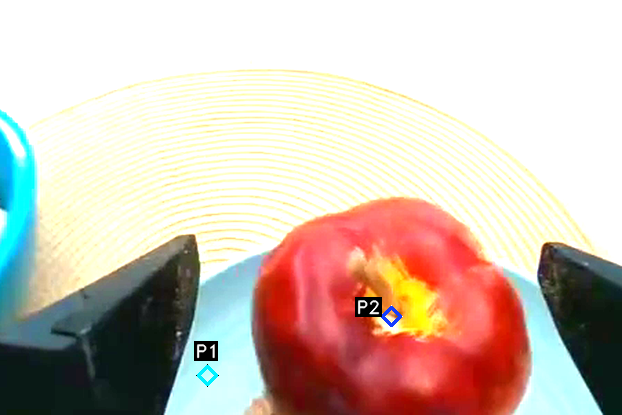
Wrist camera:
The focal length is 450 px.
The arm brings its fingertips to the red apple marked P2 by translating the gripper 2 mm right, 4 mm down and 14 mm back.
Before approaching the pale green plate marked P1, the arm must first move 54 mm left and 57 mm down.
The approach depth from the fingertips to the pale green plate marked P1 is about 25 mm.
